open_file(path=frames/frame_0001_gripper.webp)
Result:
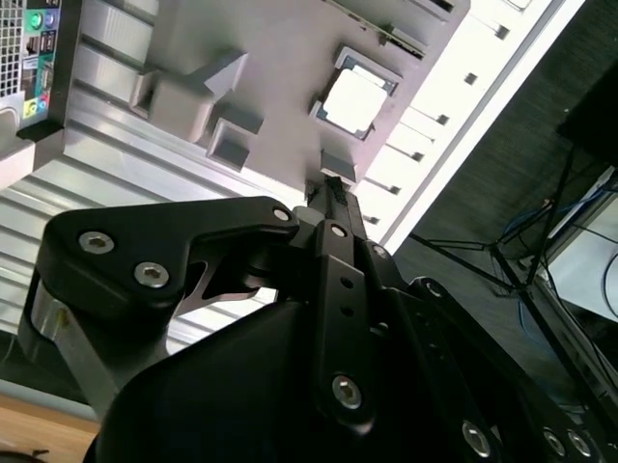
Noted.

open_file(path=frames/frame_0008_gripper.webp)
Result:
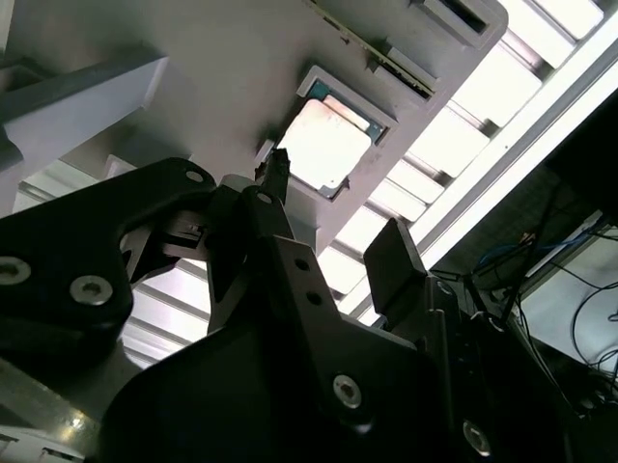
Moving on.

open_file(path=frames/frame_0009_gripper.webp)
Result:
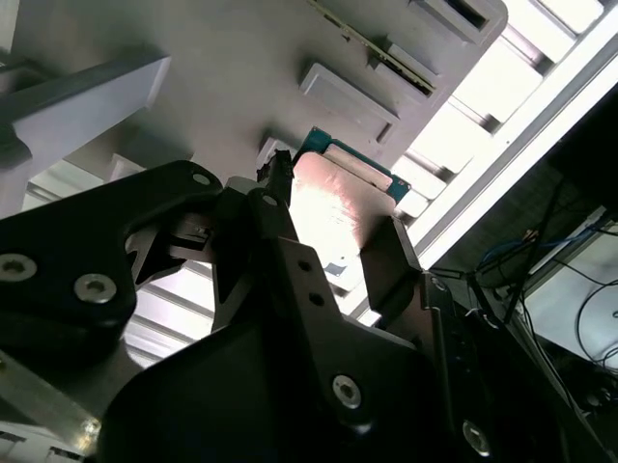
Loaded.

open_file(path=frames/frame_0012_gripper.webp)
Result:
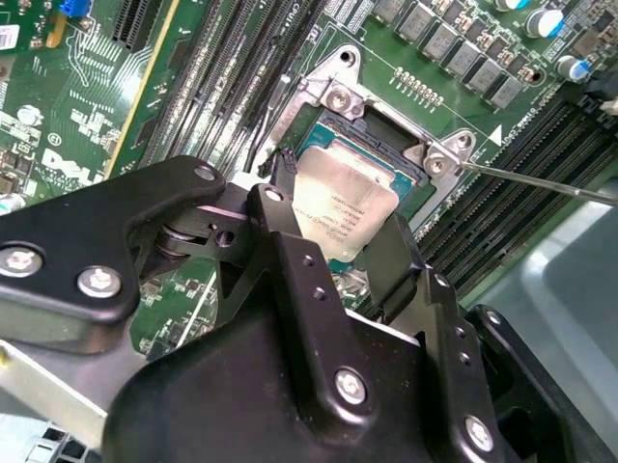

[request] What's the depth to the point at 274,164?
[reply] 13 centimeters
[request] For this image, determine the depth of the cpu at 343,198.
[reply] 15 centimeters
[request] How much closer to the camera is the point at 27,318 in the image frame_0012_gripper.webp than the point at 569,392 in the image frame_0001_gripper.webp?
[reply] 177 centimeters
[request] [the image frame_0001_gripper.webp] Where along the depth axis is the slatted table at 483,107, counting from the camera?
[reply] 34 centimeters
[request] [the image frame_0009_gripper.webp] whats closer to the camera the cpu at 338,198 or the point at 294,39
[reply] the cpu at 338,198
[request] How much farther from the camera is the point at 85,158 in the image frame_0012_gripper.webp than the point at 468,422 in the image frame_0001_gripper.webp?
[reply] 9 centimeters
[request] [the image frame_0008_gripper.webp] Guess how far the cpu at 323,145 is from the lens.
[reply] 21 centimeters
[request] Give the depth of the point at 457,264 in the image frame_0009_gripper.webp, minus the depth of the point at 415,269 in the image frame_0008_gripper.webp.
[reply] 122 centimeters
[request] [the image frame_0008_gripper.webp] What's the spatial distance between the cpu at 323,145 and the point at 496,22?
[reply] 10 centimeters
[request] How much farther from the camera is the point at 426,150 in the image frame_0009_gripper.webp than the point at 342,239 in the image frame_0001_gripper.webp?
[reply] 12 centimeters
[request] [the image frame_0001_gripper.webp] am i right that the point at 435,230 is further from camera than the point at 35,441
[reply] yes
